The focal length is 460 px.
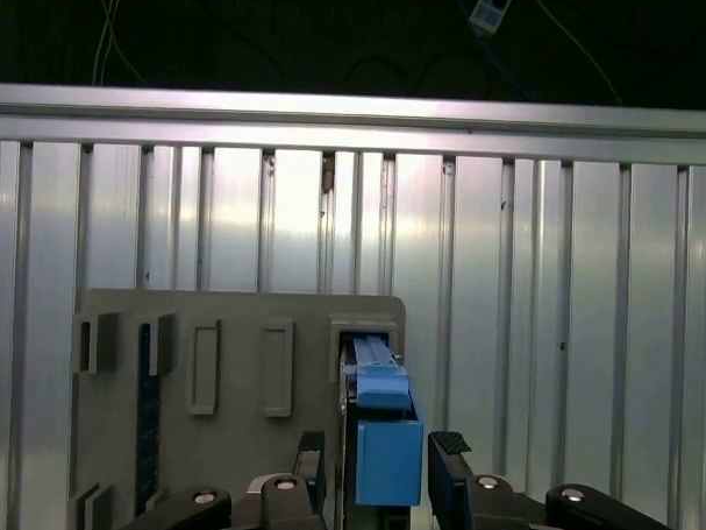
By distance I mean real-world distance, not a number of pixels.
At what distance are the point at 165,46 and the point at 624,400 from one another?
1248mm

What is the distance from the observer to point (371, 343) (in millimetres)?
245

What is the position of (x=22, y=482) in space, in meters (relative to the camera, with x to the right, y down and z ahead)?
(-0.217, 0.143, 0.295)

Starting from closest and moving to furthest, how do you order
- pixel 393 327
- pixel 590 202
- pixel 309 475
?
pixel 309 475 < pixel 393 327 < pixel 590 202

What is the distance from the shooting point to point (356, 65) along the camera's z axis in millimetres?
1160

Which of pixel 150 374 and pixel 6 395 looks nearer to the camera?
pixel 150 374

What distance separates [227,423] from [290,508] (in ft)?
0.683

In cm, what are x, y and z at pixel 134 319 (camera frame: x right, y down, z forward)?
(-13.9, 3.5, 29.0)

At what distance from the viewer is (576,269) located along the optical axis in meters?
0.310

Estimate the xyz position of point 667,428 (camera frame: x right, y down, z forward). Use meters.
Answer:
(0.212, 0.110, 0.308)

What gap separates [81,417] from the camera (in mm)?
290

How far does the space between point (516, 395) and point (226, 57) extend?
113.0cm

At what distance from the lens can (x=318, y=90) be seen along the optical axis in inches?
45.62

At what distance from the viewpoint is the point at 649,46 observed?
1181 millimetres

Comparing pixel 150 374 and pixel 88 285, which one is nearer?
pixel 150 374

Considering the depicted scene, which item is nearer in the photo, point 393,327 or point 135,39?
point 393,327

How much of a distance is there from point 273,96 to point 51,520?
315 mm

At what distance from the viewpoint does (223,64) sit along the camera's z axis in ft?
3.801

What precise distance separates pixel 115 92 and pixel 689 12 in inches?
57.11

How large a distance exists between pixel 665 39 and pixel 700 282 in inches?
47.01

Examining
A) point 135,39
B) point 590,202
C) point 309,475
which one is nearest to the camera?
point 309,475

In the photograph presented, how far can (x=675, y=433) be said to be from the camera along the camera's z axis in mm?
310

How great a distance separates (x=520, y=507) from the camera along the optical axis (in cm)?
10.3
